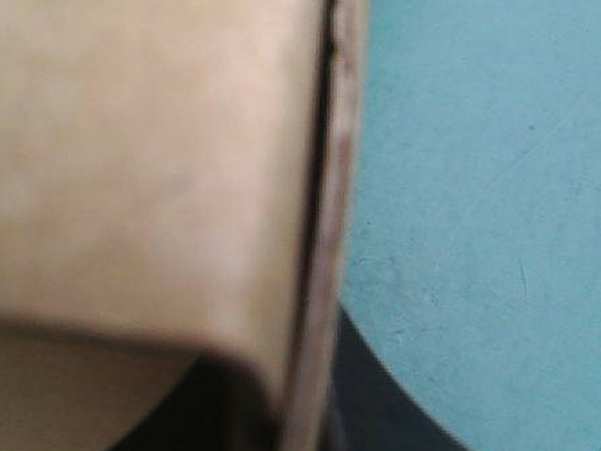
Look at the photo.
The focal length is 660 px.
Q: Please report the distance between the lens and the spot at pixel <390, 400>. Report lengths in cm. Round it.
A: 9 centimeters
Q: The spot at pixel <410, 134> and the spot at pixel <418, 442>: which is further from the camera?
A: the spot at pixel <410, 134>
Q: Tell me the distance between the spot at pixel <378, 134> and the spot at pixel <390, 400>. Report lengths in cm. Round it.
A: 17 centimeters
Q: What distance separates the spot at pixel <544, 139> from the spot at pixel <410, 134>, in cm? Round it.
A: 5 centimeters
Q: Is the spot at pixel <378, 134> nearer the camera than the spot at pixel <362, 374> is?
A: nope
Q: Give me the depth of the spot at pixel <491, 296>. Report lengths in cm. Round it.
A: 23 centimeters
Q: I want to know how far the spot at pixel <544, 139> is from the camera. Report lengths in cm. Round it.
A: 24 centimeters
